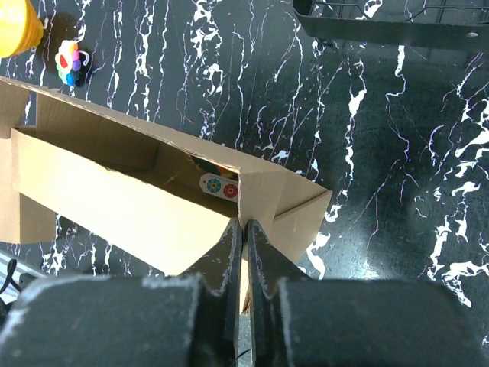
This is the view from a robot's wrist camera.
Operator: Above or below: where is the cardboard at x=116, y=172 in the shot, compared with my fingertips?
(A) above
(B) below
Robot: (A)
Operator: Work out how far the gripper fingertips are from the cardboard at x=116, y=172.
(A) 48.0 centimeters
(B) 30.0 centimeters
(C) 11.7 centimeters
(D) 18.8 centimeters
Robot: (C)
